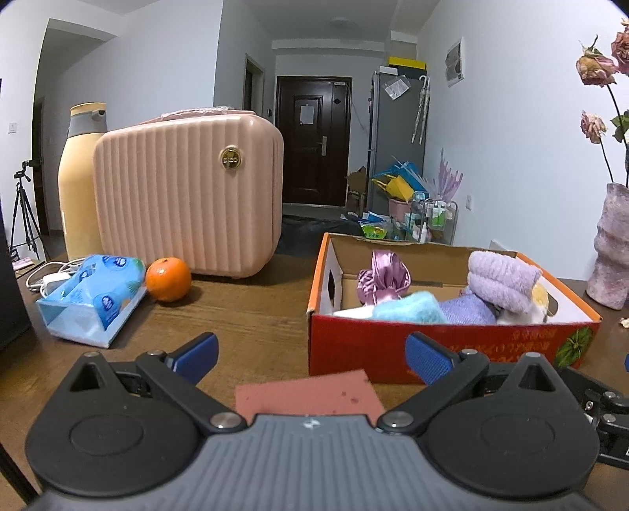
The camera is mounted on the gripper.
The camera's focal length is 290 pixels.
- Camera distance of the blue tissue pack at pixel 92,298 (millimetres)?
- 244 millimetres
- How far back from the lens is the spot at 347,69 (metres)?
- 3.893 metres
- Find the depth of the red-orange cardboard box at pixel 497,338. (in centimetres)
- 21.5 centimetres
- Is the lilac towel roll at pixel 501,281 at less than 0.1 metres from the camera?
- No
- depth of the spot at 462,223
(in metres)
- 1.751 metres
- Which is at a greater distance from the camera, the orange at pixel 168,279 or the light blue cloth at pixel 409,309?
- The orange
